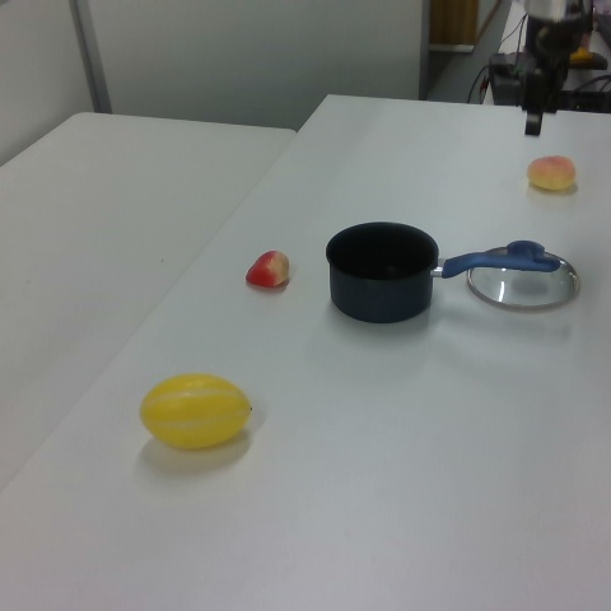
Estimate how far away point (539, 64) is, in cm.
109.9
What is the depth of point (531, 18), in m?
1.099
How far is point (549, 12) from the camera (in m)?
1.048
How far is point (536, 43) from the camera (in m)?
1.089
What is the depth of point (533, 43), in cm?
109.2
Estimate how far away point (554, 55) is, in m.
1.084
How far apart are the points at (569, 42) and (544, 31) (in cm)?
3.9
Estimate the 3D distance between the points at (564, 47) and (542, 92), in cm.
6.6
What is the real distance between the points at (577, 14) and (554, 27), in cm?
3.2
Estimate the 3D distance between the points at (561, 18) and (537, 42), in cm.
4.3
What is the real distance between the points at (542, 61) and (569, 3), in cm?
8.5
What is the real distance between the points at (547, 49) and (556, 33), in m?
0.023
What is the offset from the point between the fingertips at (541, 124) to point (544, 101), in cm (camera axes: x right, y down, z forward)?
-1.9, -1.7, -7.0
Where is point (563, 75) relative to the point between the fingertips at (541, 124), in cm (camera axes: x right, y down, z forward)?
2.1, -6.4, -3.4
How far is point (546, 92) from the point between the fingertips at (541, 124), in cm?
7.7
